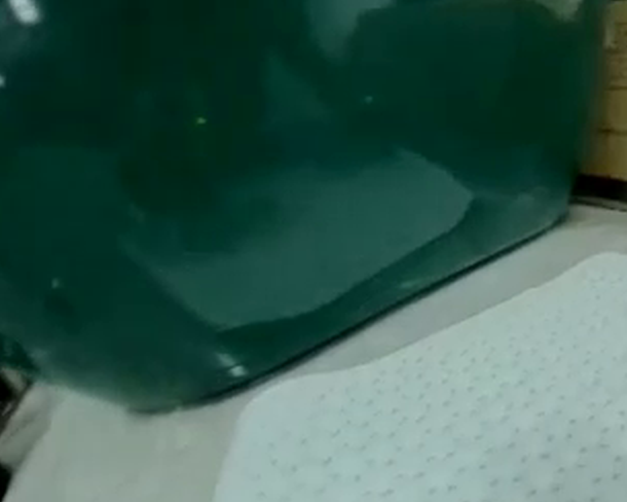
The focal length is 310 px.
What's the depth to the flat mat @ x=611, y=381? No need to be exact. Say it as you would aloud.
fourteen centimetres
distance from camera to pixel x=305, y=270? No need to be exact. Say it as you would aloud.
twenty-eight centimetres
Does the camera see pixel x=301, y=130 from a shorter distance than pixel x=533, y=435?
no
